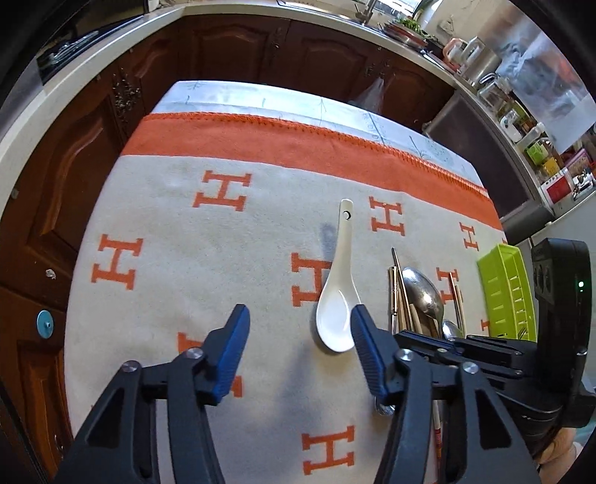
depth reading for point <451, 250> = 0.252 m
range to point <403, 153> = 0.308 m
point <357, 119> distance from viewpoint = 0.314 m
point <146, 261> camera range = 0.153 m
